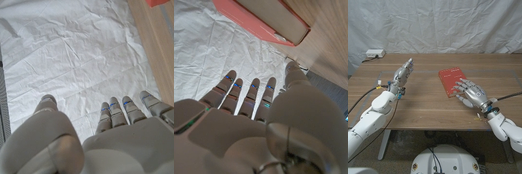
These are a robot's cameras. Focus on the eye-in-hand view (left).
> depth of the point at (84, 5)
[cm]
67.4 centimeters
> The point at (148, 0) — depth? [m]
0.278 meters
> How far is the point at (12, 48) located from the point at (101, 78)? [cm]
64.2 centimeters
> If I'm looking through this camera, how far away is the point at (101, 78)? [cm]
60.4 centimeters
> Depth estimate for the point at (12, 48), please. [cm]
83.5 centimeters
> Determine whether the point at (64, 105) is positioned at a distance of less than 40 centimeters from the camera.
no
